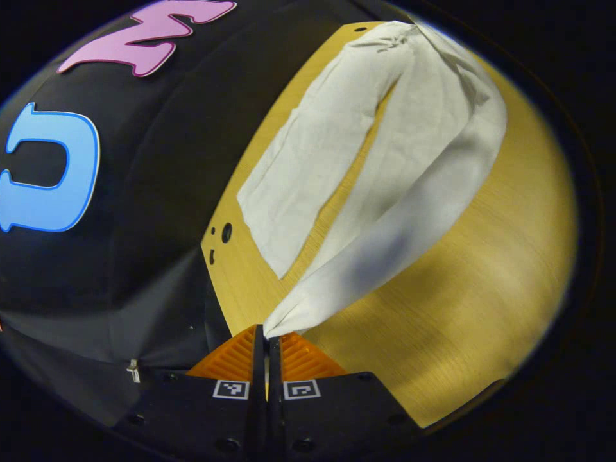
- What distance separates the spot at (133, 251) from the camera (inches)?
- 15.5 inches.
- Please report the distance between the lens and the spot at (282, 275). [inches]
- 12.1 inches.
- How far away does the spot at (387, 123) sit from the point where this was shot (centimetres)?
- 22.2 centimetres.
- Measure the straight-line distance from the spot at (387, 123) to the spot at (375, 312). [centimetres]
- 25.5 centimetres.
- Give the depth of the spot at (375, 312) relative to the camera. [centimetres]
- 19.0 centimetres.
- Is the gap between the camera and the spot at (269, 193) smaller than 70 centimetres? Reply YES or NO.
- YES.
